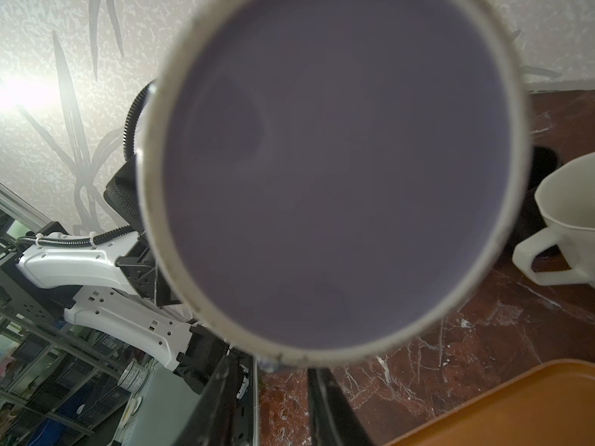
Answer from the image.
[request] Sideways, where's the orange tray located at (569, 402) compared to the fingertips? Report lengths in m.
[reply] right 0.26 metres
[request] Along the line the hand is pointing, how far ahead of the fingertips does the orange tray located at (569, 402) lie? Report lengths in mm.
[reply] 64 millimetres
